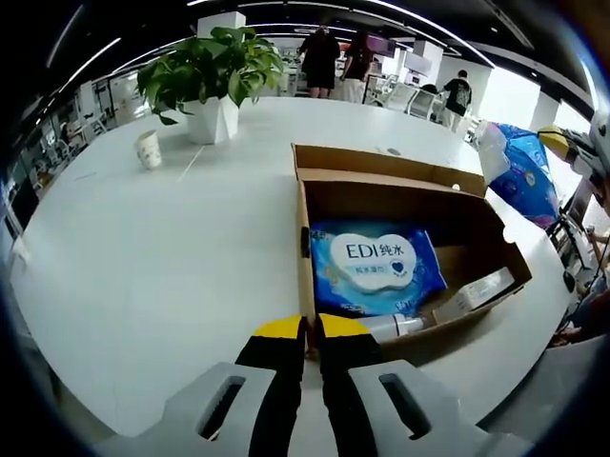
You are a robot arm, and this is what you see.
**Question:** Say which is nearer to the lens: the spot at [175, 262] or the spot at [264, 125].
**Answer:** the spot at [175, 262]

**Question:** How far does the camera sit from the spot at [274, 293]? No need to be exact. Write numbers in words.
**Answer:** twenty-one centimetres

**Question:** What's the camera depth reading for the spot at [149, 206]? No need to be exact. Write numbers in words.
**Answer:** twenty-eight centimetres

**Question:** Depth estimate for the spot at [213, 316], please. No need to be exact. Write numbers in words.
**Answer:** eighteen centimetres

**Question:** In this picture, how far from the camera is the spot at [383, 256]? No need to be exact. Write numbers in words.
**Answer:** twenty-two centimetres

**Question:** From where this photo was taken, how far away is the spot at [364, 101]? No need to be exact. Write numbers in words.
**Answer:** two hundred eighty-seven centimetres

